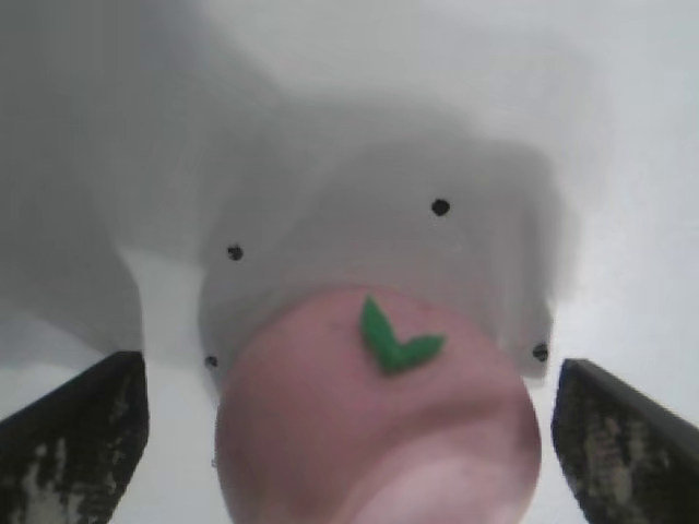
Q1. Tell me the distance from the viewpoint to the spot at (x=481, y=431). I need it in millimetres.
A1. 103

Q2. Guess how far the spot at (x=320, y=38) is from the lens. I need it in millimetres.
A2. 114

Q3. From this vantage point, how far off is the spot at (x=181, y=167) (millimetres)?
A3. 121

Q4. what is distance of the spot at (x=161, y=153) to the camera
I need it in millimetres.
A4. 120

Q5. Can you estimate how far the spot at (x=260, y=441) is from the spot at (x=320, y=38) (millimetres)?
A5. 80

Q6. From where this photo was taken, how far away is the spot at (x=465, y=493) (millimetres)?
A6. 102

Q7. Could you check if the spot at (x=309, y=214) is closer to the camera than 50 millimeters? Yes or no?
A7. No

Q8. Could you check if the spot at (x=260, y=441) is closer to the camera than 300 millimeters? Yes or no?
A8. Yes

